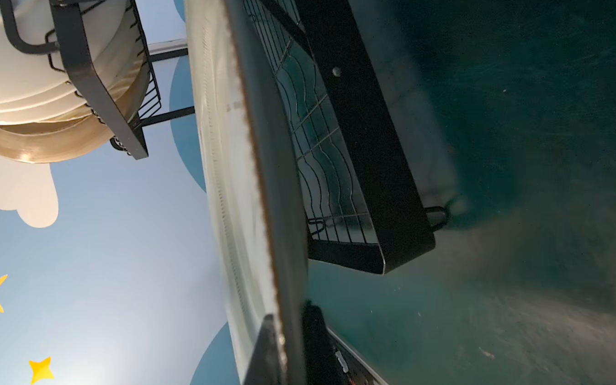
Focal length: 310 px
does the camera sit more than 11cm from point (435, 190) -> Yes
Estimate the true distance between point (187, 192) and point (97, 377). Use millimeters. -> 463mm
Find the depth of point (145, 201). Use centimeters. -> 79.2cm
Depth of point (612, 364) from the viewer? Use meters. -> 0.197m
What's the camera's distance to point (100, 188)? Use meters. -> 0.755m
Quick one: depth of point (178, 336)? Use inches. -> 32.3in
